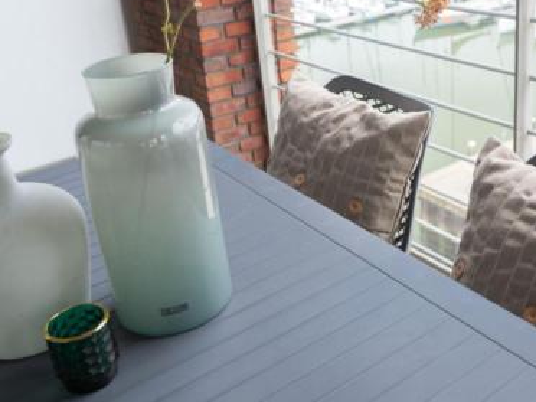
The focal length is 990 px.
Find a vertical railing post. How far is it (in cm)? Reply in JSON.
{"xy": [525, 20], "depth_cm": 271.0}
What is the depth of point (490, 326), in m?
1.89
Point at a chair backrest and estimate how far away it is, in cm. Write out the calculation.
Position in the image: (388, 107)
Opposite edges: (369, 82), (407, 248)
Apparent size = sqrt((407 - 369)**2 + (248 - 82)**2) = 170 px
Physical size ~ 46.3 cm
Distance = focal length * physical size / apparent size = 990 * 46.3 / 170 = 269.6 cm
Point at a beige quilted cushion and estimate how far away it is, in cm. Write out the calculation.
Position in the image: (347, 154)
Opposite edges: (280, 110), (405, 192)
Apparent size = sqrt((405 - 280)**2 + (192 - 110)**2) = 149 px
Physical size ~ 38.1 cm
Distance = focal length * physical size / apparent size = 990 * 38.1 / 149 = 253.1 cm
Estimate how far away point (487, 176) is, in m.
2.21
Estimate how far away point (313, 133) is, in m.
2.61
